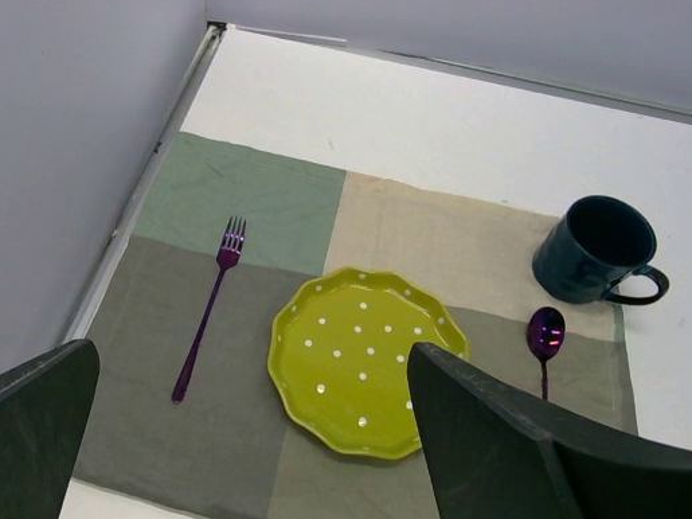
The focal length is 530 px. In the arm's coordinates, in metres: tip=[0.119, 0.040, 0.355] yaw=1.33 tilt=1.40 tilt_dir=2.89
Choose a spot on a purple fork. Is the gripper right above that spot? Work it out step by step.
Purple fork: at (234, 233)
Where the gripper would land: (248, 506)
Error right in the picture: about -0.023 m
Error up in the picture: about 0.284 m
Picture right, in the arm's axes = (cos(yaw), sin(yaw)) = (cos(1.33), sin(1.33)) = (0.238, 0.971)
Picture up, in the arm's axes = (-sin(yaw), cos(yaw)) = (-0.971, 0.238)
Move = error right * picture right + error up * picture up = -0.023 * (0.238, 0.971) + 0.284 * (-0.971, 0.238) = (-0.281, 0.045) m
Goal = tip + move = (0.119, 0.040) + (-0.281, 0.045) = (-0.162, 0.085) m
Distance to move = sqrt((-0.281)^2 + 0.045^2) = 0.285 m
Lined up (within 0.02 m)? 0.285 >= 0.02, so no
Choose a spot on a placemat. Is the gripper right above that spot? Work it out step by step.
Placemat: at (222, 456)
Where the gripper would land: (248, 506)
Error right in the picture: about -0.025 m
Error up in the picture: about 0.042 m
Picture right, in the arm's axes = (cos(yaw), sin(yaw)) = (cos(1.33), sin(1.33)) = (0.238, 0.971)
Picture up, in the arm's axes = (-sin(yaw), cos(yaw)) = (-0.971, 0.238)
Move = error right * picture right + error up * picture up = -0.025 * (0.238, 0.971) + 0.042 * (-0.971, 0.238) = (-0.047, -0.014) m
Goal = tip + move = (0.119, 0.040) + (-0.047, -0.014) = (0.072, 0.026) m
Distance to move = sqrt((-0.047)^2 + (-0.014)^2) = 0.049 m
Lined up (within 0.02 m)? 0.049 >= 0.02, so no
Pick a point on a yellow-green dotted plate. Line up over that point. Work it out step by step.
Yellow-green dotted plate: at (346, 335)
Where the gripper would land: (248, 506)
Error right in the picture: about 0.092 m
Error up in the picture: about 0.161 m
Picture right, in the arm's axes = (cos(yaw), sin(yaw)) = (cos(1.33), sin(1.33)) = (0.238, 0.971)
Picture up, in the arm's axes = (-sin(yaw), cos(yaw)) = (-0.971, 0.238)
Move = error right * picture right + error up * picture up = 0.092 * (0.238, 0.971) + 0.161 * (-0.971, 0.238) = (-0.134, 0.128) m
Goal = tip + move = (0.119, 0.040) + (-0.134, 0.128) = (-0.015, 0.168) m
Distance to move = sqrt((-0.134)^2 + 0.128^2) = 0.185 m
Lined up before moving (within 0.02 m)? 0.185 >= 0.02, so no
